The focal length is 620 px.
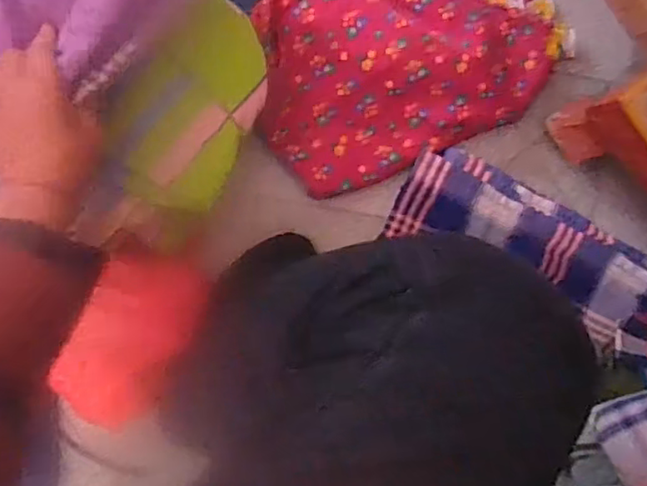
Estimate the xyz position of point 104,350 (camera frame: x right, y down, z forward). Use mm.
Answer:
(-207, 99, 591)

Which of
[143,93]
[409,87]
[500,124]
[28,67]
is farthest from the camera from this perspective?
[500,124]

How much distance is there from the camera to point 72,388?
1.926 ft

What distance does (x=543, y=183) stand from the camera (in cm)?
75.9

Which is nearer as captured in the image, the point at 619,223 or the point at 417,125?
the point at 417,125

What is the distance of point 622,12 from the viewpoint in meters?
0.540

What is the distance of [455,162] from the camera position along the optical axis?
0.698 meters

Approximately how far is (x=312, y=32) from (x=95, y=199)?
0.911ft

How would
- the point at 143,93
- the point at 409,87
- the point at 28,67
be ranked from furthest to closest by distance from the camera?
the point at 409,87, the point at 143,93, the point at 28,67

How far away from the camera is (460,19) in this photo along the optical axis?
0.662m

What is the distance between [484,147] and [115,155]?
416 millimetres

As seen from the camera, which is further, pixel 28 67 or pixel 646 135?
pixel 646 135

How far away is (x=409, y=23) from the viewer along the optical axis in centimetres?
63.6

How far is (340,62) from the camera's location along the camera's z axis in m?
0.639

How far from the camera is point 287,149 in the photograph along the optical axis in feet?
2.182

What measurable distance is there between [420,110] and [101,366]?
0.416 m

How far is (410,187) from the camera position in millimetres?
683

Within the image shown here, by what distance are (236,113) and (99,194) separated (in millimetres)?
139

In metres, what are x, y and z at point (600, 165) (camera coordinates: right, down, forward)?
(0.321, -0.092, 0.722)

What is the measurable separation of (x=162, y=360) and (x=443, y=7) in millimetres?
473

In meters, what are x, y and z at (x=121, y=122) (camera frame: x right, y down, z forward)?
(-0.177, -0.106, 0.523)

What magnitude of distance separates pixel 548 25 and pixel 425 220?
278 mm

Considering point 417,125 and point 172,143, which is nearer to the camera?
point 172,143
